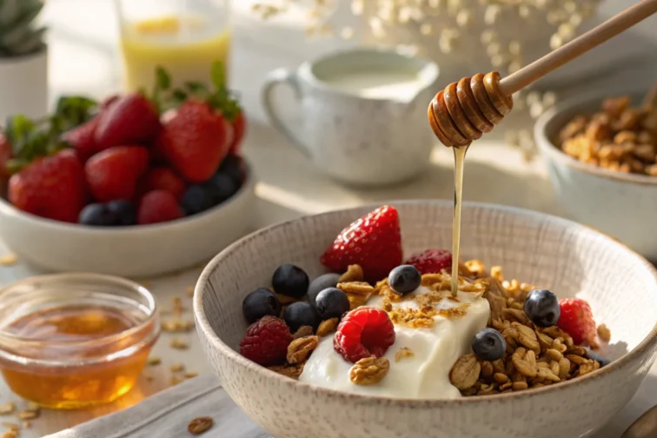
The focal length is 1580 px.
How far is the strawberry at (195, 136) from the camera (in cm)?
75.3
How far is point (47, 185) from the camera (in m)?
0.73
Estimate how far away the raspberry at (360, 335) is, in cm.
57.3
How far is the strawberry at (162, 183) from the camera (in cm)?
75.5
